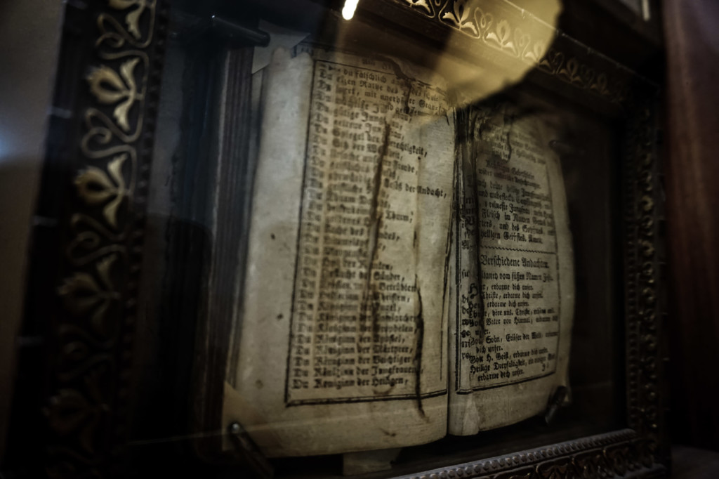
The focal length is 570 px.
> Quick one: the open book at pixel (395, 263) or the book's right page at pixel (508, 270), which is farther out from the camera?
book's right page
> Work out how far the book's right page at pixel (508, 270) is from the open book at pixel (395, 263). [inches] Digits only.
2.7
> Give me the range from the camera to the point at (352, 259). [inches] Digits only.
8.7
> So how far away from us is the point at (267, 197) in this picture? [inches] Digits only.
8.1
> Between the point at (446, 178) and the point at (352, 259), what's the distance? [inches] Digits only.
2.4
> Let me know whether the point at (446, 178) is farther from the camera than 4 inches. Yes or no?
Yes.
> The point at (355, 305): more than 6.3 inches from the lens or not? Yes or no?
Yes.
